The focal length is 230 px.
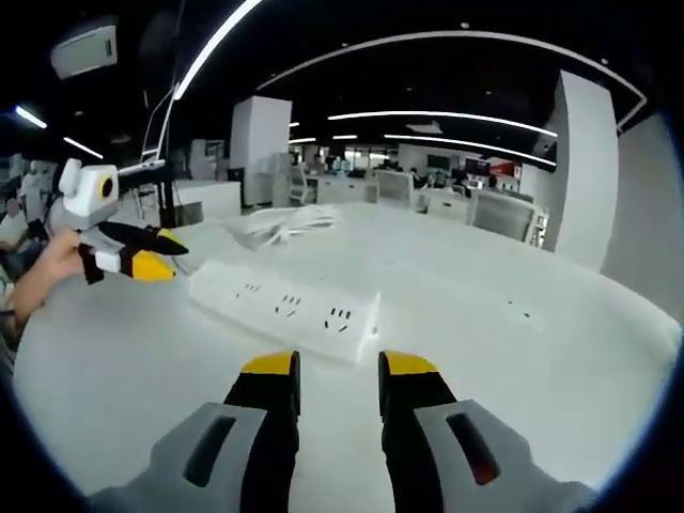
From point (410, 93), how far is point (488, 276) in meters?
4.354

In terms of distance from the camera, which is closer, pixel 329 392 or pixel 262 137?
pixel 329 392

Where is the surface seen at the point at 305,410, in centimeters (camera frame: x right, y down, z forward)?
(-2.3, 10.2, 12.2)

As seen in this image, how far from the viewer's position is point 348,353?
0.170m

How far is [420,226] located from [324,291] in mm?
505

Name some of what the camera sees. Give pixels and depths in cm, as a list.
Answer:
- power strip (286,308): 18.9 cm

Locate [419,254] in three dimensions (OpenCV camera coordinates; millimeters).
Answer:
(147, -2, 404)

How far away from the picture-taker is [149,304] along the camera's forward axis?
7.73 inches

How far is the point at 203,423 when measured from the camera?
5.2cm

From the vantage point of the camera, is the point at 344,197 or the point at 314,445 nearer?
the point at 314,445

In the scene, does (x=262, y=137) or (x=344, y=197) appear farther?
(x=262, y=137)

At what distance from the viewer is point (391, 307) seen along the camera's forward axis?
0.244 meters

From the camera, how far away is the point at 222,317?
0.663 feet

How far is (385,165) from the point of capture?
480.7 cm

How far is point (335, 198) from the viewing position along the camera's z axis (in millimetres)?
2822

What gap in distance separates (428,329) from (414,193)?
213.8cm

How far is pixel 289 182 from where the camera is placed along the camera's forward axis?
11.180ft

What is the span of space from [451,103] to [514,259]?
4292 mm
